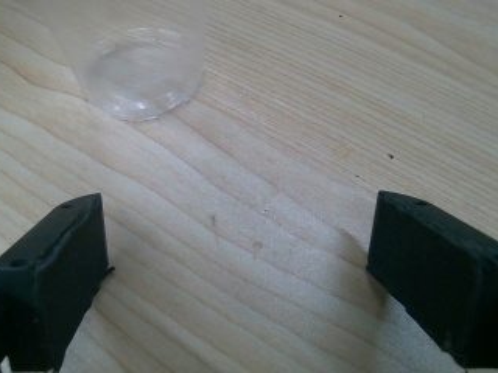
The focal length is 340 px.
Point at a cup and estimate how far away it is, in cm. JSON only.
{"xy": [131, 41], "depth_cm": 15.0}
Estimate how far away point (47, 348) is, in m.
0.058
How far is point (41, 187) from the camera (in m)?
0.114
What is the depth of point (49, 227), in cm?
6.9
